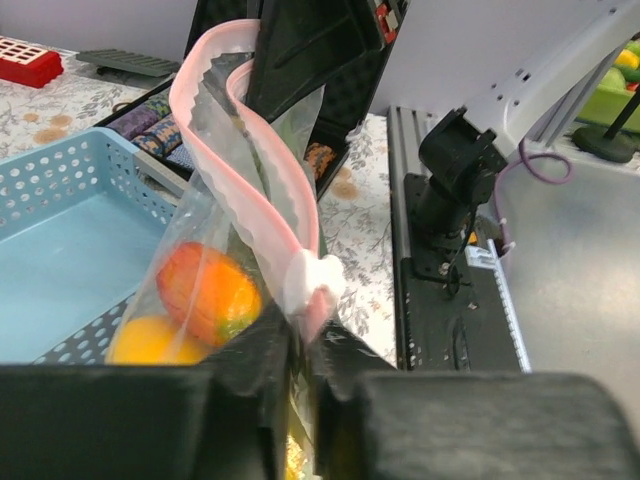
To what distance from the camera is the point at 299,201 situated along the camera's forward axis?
0.13 m

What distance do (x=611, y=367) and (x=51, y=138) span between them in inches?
29.12

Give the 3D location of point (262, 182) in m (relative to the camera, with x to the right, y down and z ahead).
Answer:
(-0.019, -0.019, 0.143)

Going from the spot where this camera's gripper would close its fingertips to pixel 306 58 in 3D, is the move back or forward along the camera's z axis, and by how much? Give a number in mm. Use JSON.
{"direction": "forward", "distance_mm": 88}

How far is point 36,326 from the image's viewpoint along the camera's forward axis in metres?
0.38

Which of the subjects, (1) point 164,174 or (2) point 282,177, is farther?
(1) point 164,174

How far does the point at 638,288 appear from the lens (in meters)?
0.58

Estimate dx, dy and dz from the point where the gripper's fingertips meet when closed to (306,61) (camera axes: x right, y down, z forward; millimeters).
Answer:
(0, -119, 89)

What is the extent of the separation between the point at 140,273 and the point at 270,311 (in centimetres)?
36.4

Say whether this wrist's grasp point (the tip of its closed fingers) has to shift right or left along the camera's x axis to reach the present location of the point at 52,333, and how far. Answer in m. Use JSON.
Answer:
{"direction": "left", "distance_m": 0.234}

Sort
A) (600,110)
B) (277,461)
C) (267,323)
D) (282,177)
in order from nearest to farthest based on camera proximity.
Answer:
(277,461), (267,323), (282,177), (600,110)

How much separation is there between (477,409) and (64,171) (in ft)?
1.70

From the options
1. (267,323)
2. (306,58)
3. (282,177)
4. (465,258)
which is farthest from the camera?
(465,258)

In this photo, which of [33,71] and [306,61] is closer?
[306,61]

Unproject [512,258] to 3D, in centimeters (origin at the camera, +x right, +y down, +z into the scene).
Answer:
(25.3, 2.4, 57.2)

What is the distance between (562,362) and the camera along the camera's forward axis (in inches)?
18.45

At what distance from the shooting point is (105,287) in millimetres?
419

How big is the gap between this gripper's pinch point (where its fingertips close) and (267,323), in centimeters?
4.1

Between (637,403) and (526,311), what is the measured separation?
0.14 m

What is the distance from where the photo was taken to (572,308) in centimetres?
53.0

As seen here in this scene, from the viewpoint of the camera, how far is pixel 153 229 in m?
0.48

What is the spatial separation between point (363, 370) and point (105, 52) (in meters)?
0.80

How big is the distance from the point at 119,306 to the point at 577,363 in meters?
0.47

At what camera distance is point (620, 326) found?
52.5 cm

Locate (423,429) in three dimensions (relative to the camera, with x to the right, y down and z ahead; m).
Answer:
(0.008, 0.014, 0.031)

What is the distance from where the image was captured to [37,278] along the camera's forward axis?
0.41 m

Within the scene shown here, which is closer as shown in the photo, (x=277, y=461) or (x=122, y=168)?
(x=277, y=461)
